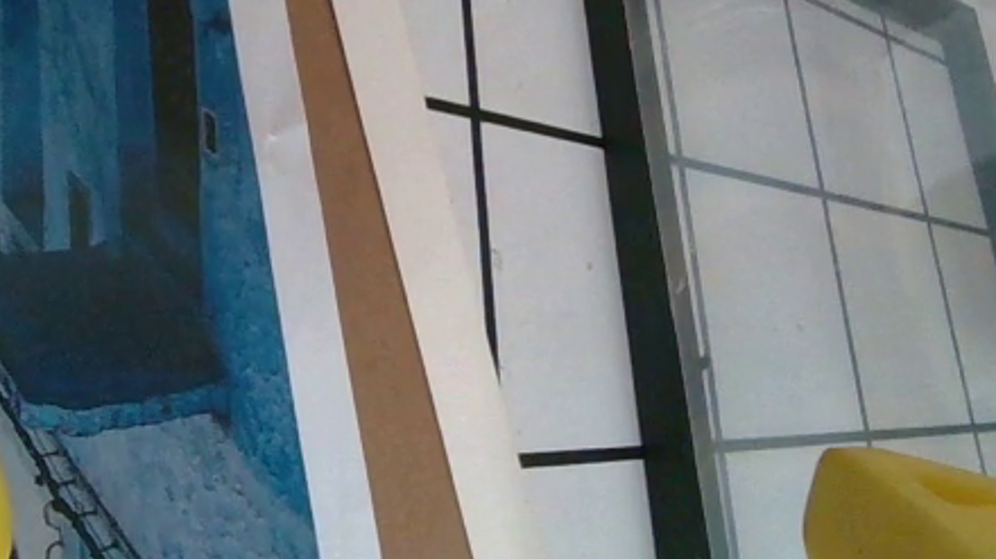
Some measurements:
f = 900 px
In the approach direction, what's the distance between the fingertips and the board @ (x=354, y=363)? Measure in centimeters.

Roughly 11 cm ahead of the tips.

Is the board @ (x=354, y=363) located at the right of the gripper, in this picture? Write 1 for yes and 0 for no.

0

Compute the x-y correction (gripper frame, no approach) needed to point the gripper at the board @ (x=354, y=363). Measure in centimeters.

Shift 1 cm to the left and 7 cm down.

